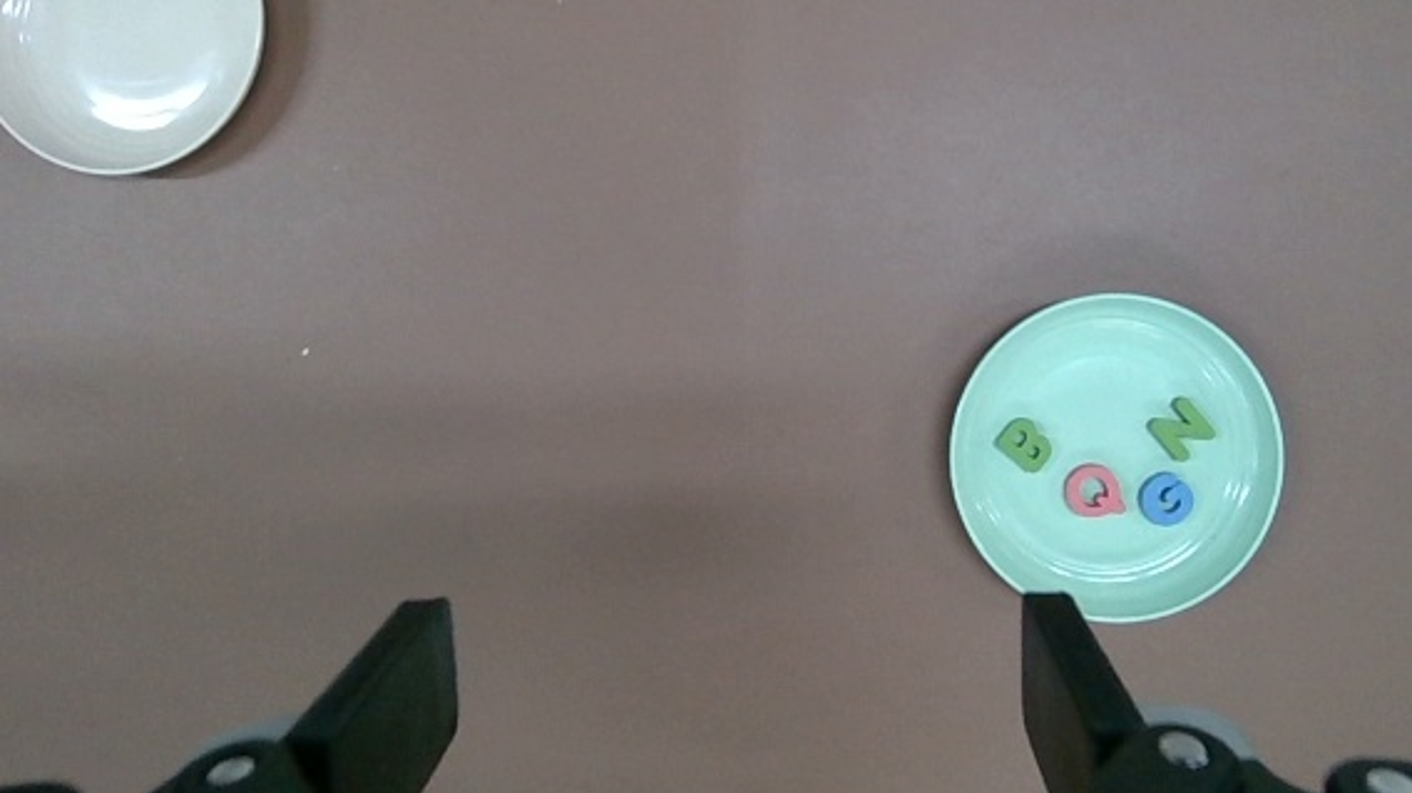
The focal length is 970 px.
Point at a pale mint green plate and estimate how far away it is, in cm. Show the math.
Pixel: (1097, 369)
Edge pixels: (963, 394), (1270, 515)
Size in pixels = √((1270 − 963)² + (515 − 394)²) = 330 px
Actual size ≈ 19.7 cm
Depth = focal length × actual size ÷ size in pixels = 970 × 19.7 ÷ 330 = 57.9 cm
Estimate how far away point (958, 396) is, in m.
0.605
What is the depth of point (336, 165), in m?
0.625
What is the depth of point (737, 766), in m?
0.613
